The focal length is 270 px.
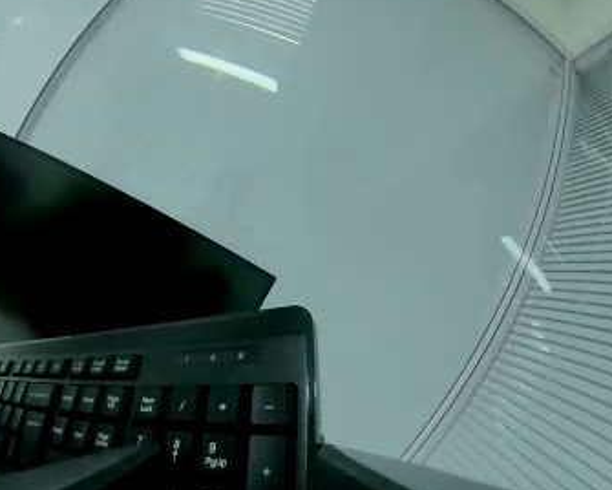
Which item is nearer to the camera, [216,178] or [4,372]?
[4,372]

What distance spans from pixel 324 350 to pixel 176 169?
49.7 centimetres

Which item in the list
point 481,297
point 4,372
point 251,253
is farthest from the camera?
point 481,297

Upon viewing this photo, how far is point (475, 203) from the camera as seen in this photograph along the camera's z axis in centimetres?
63.8

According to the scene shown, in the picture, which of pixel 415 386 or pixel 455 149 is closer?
pixel 415 386

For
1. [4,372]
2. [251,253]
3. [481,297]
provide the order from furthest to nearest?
[481,297] → [251,253] → [4,372]

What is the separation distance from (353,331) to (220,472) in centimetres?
52.5

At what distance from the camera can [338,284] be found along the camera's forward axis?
0.573 m

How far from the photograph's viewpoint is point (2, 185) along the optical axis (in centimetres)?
30.2

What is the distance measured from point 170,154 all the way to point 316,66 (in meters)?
0.385

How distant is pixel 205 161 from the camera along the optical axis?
567mm

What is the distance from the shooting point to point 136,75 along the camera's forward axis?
0.578 metres

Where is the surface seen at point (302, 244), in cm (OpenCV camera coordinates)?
(-0.7, -0.2, 57.1)

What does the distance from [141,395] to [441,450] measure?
0.666 meters

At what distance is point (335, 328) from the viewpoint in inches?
22.06

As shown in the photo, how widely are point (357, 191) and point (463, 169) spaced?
27.3cm

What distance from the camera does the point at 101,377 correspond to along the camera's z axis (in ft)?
0.277

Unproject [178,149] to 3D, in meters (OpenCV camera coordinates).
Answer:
(-0.265, -0.220, 0.564)

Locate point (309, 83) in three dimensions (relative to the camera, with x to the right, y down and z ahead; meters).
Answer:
(0.020, -0.365, 0.619)

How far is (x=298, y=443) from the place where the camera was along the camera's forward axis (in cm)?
7.5

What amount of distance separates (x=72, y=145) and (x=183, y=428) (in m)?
0.767

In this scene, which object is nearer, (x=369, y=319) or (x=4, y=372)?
(x=4, y=372)

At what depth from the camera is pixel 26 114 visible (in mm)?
512
